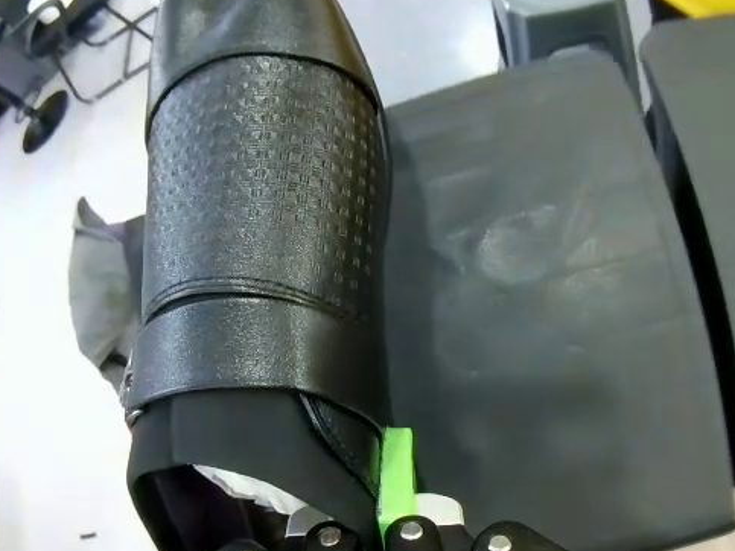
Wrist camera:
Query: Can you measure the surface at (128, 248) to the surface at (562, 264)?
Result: Roughly 59.4 centimeters in a straight line.
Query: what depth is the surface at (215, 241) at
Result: 11.9 centimeters from the camera.
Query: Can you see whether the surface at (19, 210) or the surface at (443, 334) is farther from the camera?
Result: the surface at (19, 210)
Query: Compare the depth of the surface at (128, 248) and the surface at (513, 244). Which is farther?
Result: The farther one is the surface at (128, 248).
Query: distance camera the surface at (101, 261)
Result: Maybe 68.9 centimeters.
